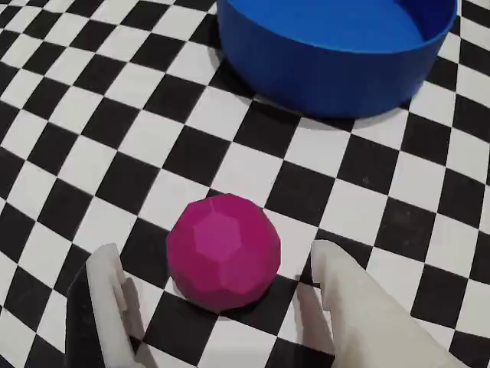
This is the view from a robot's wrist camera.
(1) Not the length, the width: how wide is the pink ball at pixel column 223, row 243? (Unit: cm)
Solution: 3.3 cm
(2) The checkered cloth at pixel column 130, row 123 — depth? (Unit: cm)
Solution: 15.8 cm
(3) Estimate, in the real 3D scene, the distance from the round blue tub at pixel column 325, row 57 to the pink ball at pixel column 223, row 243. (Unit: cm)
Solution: 6.6 cm
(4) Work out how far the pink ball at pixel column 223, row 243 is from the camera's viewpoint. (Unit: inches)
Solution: 4.3 in
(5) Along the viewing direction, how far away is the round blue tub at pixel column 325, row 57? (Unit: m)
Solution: 0.128 m
